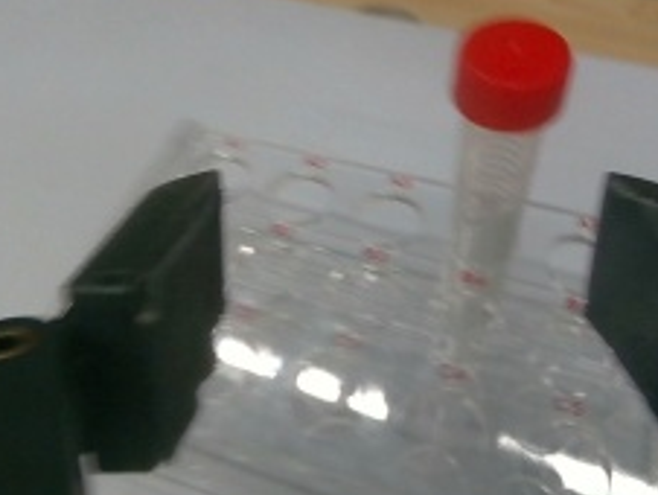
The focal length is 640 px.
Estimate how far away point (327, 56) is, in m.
0.314
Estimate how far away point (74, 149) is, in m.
0.277
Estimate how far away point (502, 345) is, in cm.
17.0
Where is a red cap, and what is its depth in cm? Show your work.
Location: (516, 59)
Edge pixels: (458, 75), (569, 75)
Span in the image = 569 - 458 = 111 px
Real span ≈ 1.9 cm
Distance from the camera = focal length · real span / span in the image = 640 · 1.9 / 111 = 11.0 cm
